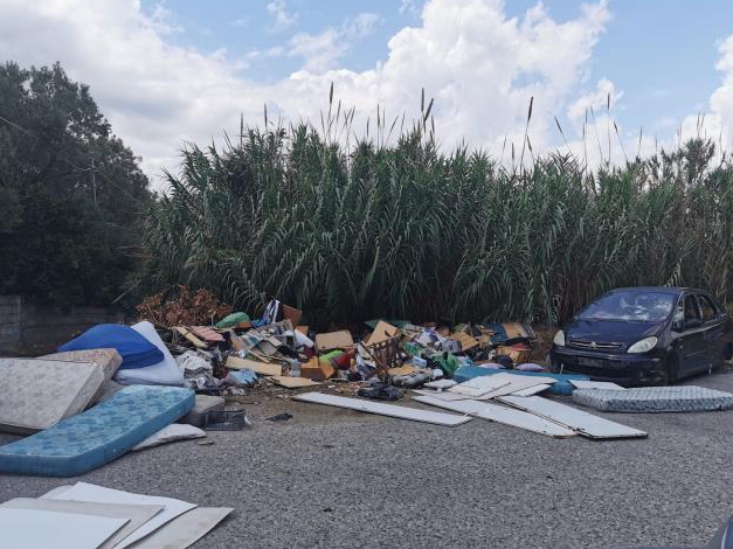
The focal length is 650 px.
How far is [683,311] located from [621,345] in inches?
51.2

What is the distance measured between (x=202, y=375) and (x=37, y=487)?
3372 millimetres

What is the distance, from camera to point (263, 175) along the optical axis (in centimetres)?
1085

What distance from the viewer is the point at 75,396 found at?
5831 millimetres

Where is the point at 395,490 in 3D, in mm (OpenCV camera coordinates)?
(197, 1454, 4397)

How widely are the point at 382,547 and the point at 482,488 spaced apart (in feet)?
3.87

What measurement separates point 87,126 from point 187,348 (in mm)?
25913

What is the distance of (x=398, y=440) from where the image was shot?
5651 millimetres

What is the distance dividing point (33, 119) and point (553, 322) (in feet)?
80.3

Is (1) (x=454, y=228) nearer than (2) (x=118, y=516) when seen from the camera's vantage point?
No

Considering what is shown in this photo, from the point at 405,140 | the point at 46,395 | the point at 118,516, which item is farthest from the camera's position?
the point at 405,140

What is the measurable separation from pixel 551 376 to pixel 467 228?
364cm

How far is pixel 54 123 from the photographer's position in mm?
27643

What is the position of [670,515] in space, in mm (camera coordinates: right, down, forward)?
(1848, 1467, 3959)

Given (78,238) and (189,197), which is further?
(78,238)

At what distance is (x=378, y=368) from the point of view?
27.7 ft

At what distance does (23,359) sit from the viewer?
21.3 feet

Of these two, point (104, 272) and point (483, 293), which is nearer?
point (483, 293)

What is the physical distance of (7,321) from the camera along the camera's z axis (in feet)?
62.4

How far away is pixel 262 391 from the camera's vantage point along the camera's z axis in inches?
314

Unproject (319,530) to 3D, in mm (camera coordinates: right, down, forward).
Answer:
(-266, 1460, 3711)

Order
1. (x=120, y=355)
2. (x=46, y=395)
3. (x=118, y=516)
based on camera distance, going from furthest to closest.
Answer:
(x=120, y=355), (x=46, y=395), (x=118, y=516)

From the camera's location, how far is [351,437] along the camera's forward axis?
5.78 meters
